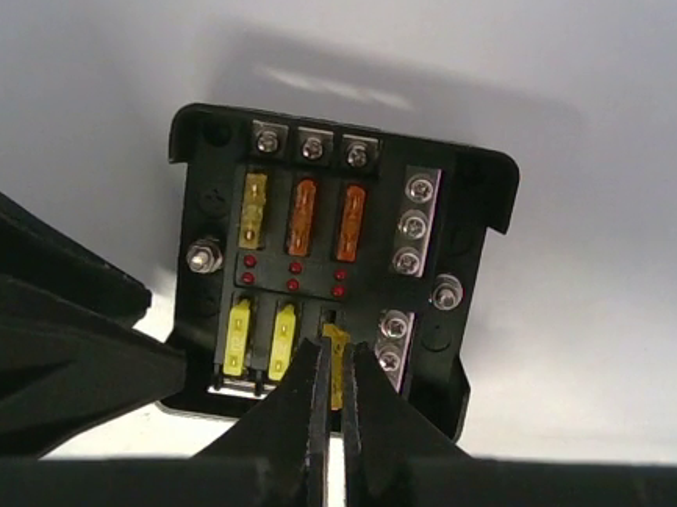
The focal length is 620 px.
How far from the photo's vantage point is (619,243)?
0.609 feet

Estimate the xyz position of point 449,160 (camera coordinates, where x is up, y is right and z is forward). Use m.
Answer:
(0.023, 0.028, 0.154)

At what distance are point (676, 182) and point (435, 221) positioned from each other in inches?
3.17

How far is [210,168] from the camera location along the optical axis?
0.16 meters

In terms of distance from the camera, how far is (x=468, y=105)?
0.581ft

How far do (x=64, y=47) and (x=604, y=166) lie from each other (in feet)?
0.52

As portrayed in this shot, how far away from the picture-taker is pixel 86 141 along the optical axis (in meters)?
0.18

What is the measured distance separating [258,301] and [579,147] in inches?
4.03

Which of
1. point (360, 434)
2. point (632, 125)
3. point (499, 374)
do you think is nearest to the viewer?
point (360, 434)

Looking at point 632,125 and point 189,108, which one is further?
point 632,125

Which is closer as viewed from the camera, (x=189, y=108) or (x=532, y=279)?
(x=189, y=108)

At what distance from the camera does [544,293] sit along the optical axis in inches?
7.49

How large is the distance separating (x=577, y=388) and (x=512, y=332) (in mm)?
30

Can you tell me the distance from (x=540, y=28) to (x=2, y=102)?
0.509 feet

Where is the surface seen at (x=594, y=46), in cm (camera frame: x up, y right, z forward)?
(5.8, 7.2, 17.2)

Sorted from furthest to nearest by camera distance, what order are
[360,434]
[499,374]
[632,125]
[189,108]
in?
[499,374] > [632,125] > [189,108] > [360,434]

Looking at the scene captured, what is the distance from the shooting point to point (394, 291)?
0.16 metres

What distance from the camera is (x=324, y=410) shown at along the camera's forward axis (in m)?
0.10

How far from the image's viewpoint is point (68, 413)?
12.8cm

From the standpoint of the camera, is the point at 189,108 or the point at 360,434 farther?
the point at 189,108

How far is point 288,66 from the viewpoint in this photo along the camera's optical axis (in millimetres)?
176

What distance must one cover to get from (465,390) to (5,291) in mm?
114

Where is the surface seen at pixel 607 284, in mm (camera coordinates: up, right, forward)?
(-10, 84, 189)
